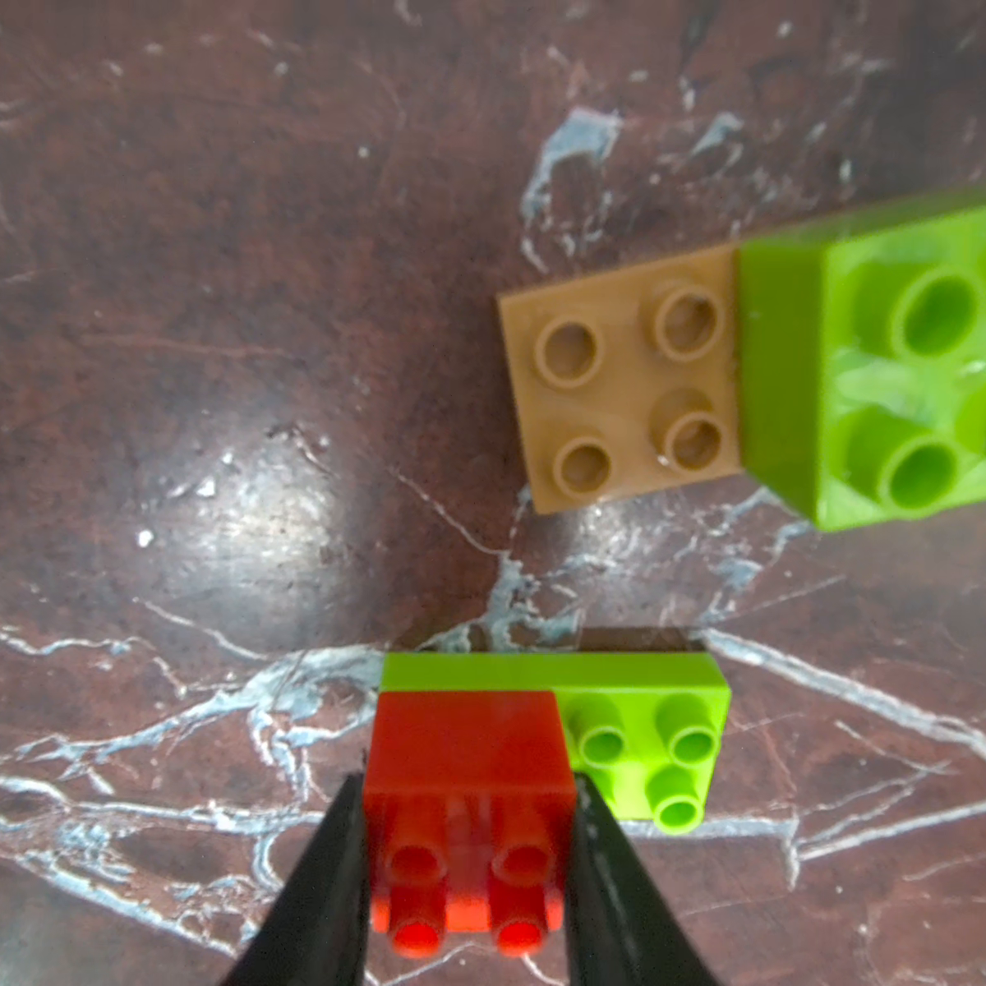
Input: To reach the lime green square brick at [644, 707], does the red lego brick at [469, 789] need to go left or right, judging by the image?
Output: Right
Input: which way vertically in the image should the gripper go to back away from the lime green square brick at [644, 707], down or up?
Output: Down
